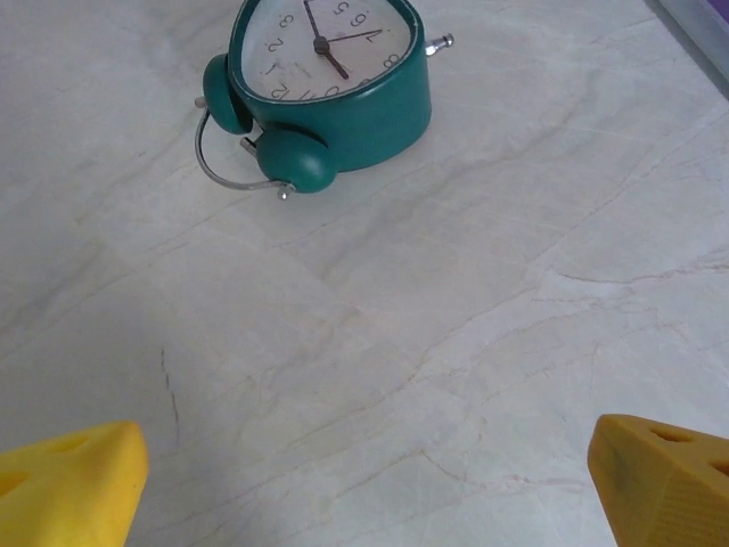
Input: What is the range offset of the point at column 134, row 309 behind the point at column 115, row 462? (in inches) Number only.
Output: 5.1
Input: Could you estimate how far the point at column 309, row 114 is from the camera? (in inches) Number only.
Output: 7.0
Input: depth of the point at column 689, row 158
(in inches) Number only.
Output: 8.0
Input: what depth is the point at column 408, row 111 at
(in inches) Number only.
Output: 7.7
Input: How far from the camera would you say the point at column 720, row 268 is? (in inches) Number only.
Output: 7.4
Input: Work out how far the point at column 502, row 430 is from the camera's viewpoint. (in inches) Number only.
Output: 7.1
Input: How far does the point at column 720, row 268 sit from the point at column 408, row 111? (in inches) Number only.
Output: 5.9
